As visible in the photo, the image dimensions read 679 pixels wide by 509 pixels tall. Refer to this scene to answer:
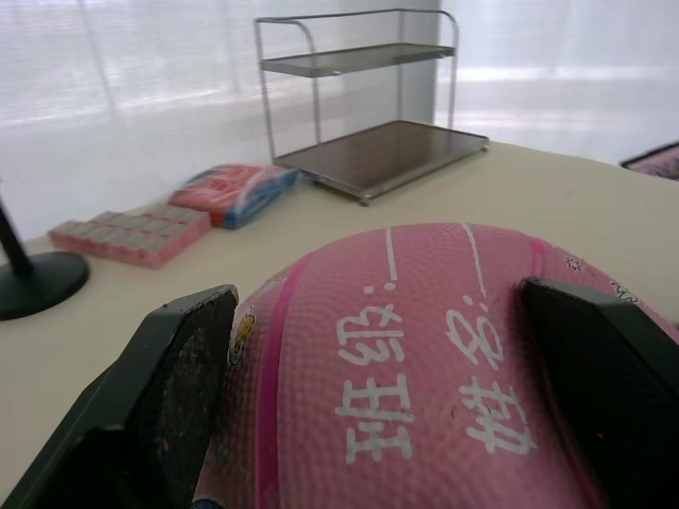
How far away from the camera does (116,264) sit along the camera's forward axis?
0.409 metres

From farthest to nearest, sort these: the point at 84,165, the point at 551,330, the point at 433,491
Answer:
1. the point at 84,165
2. the point at 551,330
3. the point at 433,491

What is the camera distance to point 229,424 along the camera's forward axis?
8.5 cm

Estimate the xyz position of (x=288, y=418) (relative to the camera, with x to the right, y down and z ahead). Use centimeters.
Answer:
(-1.0, 3.0, 7.5)

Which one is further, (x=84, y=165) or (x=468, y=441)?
(x=84, y=165)

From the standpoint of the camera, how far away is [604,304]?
7.1cm

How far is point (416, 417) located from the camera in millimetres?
68

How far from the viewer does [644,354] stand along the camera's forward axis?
62 millimetres

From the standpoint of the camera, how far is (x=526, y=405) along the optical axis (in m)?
0.076

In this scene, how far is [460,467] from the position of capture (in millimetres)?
63

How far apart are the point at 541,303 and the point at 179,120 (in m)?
0.608

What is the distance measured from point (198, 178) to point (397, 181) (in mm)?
249

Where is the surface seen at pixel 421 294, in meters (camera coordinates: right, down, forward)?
(0.017, 0.009, 0.088)

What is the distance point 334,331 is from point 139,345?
0.035 m

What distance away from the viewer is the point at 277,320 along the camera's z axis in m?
0.091

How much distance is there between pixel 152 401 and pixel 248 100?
0.649 meters

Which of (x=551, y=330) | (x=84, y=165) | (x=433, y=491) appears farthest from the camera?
(x=84, y=165)

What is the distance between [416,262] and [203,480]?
2.52 inches

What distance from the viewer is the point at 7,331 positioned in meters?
0.326

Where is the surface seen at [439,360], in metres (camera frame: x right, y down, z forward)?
(0.018, 0.019, 0.076)

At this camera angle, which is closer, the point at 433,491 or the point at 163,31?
the point at 433,491

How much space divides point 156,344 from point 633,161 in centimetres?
95.6
